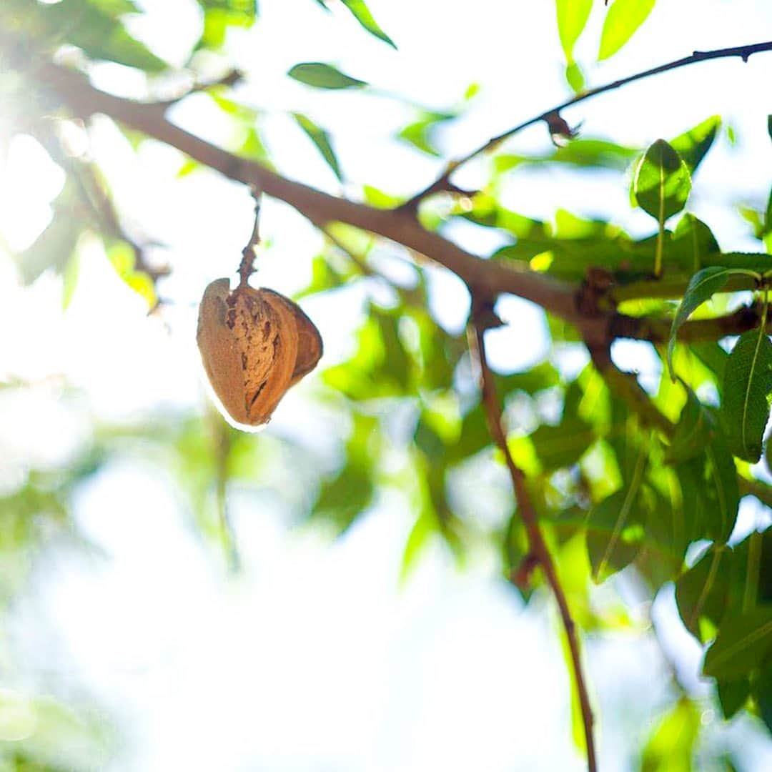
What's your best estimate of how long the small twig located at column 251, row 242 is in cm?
Maybe 2.7 cm.
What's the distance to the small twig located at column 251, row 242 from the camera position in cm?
Somewhere near 41.4 cm.
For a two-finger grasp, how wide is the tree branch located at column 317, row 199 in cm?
Roughly 0.8 cm.
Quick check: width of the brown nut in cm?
Somewhere near 3.2 cm.
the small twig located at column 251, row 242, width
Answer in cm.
Somewhere near 0.3 cm.
